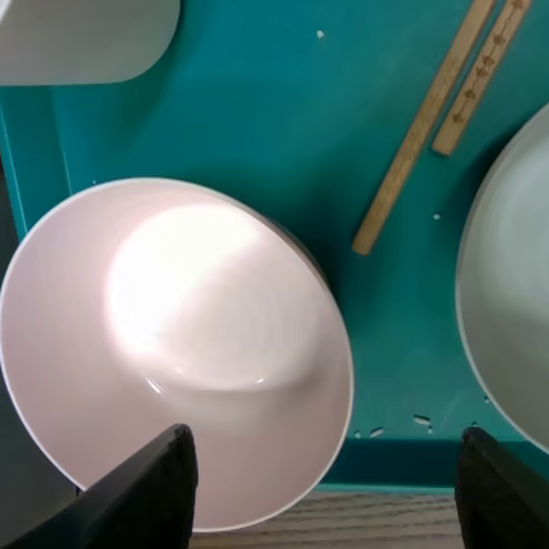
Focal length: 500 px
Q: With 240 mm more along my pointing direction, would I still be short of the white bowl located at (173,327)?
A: No
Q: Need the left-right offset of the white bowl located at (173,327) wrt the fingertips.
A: 6.2 cm to the left
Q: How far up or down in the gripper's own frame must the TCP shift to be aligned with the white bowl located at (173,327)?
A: 3.3 cm down
